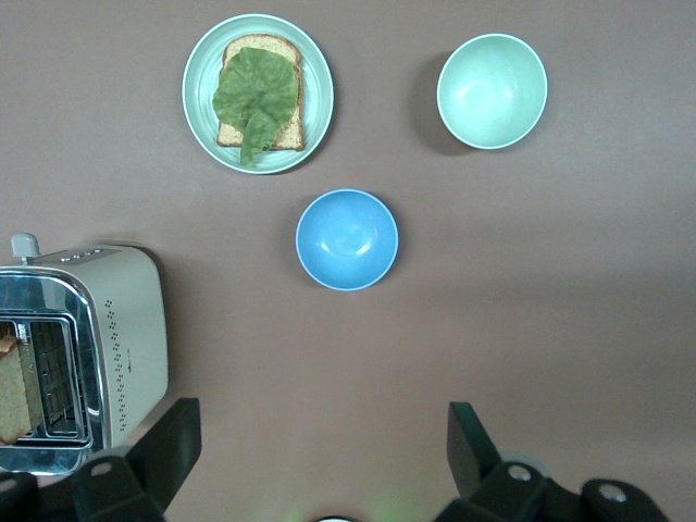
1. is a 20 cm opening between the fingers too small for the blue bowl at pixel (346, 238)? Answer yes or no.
No.
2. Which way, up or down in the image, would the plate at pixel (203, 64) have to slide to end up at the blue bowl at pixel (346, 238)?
Down.
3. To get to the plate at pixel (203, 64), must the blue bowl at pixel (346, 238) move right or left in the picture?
Left.
